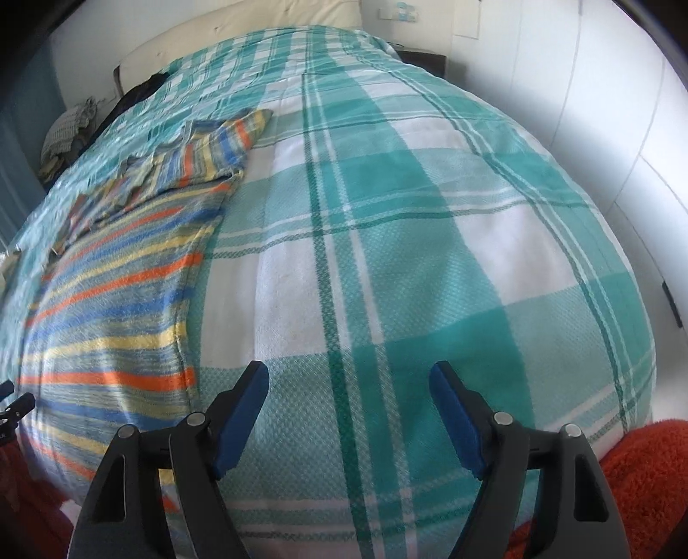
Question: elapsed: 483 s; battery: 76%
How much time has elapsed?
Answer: 483 s

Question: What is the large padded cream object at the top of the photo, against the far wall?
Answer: A headboard

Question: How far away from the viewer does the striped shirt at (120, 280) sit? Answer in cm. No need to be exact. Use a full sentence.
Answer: The distance from the camera to the striped shirt at (120, 280) is 16 cm.

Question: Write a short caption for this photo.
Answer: Gripper facing a bed with folded clothing

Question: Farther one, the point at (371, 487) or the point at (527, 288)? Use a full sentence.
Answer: Of the two, the point at (371, 487) and the point at (527, 288), the farther is the point at (527, 288).

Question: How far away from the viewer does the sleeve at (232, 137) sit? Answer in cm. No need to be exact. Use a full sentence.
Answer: In this image, the depth of the sleeve at (232, 137) is roughly 26 cm.

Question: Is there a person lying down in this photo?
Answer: No

